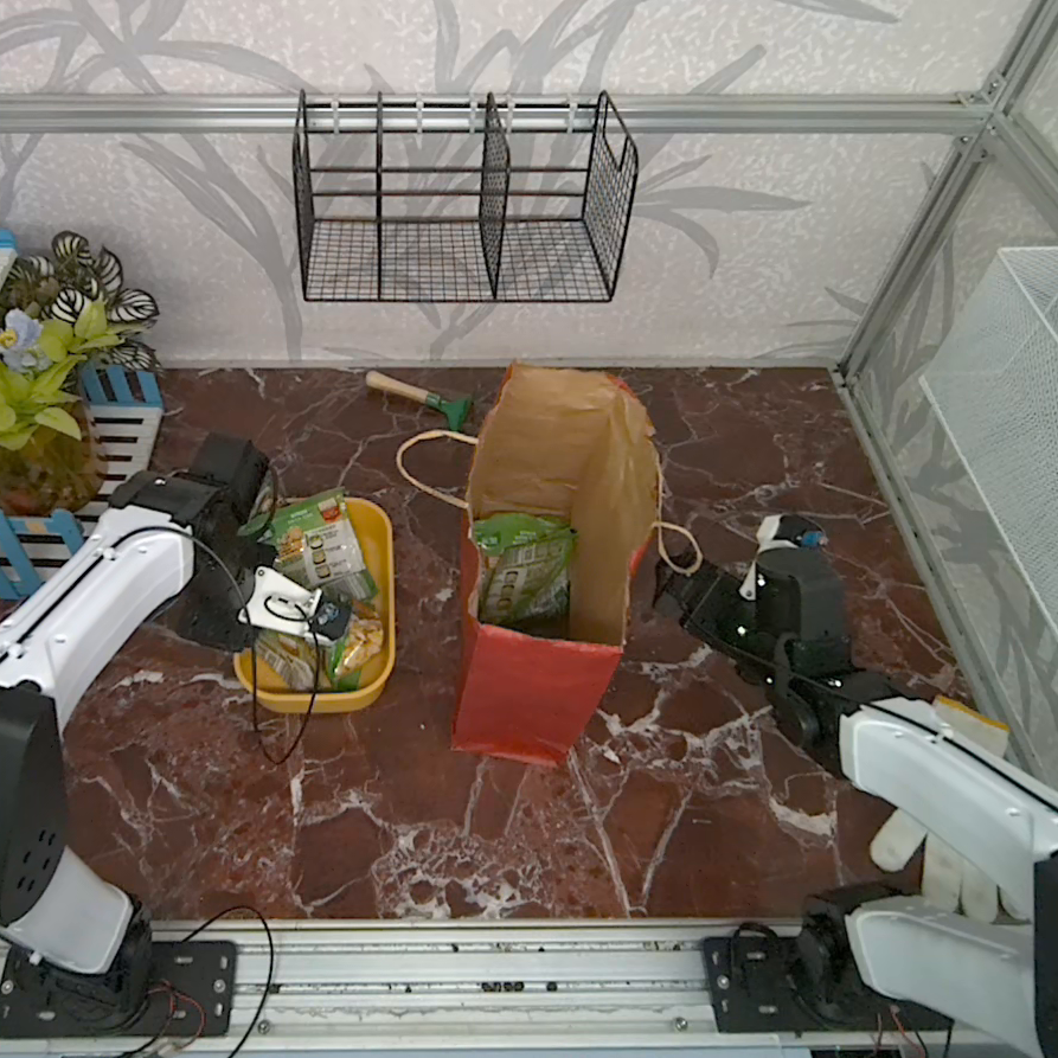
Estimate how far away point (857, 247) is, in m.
1.131
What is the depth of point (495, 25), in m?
0.915
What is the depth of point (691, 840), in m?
0.835
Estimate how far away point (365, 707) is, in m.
0.914
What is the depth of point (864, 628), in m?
0.983
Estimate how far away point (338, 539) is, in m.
1.006
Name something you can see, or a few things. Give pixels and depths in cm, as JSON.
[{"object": "potted artificial plant", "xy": [29, 414], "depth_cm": 85.1}]
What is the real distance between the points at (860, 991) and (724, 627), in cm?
28.3
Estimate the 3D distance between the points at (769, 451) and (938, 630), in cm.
28.6
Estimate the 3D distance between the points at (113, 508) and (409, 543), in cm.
48.8
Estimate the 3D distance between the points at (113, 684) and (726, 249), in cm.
91.8
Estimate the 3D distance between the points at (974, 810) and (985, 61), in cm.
81.6
